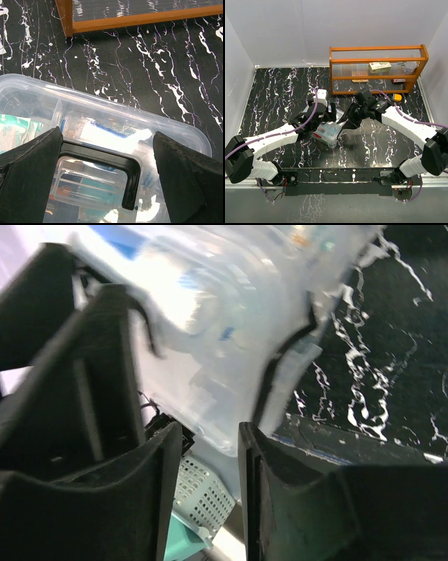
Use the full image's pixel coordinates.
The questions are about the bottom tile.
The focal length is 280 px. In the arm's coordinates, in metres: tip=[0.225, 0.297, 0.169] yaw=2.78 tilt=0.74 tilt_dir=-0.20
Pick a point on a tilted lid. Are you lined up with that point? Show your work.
Tilted lid: pixel (210, 351)
Going straight down, the gripper lands at: (342, 297)
Offset right in the image ≈ -0.020 m
Offset up in the image ≈ 0.027 m (as if seen from straight overhead; perspective puts the point's pixel below the landing spot)
Image right, in the arm's axes = (cos(yaw), sin(yaw)) = (cos(2.78), sin(2.78)) = (-0.935, 0.354)
Image up, in the arm's axes = (-sin(yaw), cos(yaw)) = (-0.354, -0.935)
Move = offset right × image right + offset up × image up = -0.020 × (-0.935, 0.354) + 0.027 × (-0.354, -0.935) = (0.009, -0.032) m
New position = tip + move = (0.225, 0.297) + (0.009, -0.032) = (0.234, 0.265) m
Distance to move = √(0.009² + (-0.032)²) = 0.033 m
Lined up (within 0.02 m)? 0.033 ≥ 0.02, so no
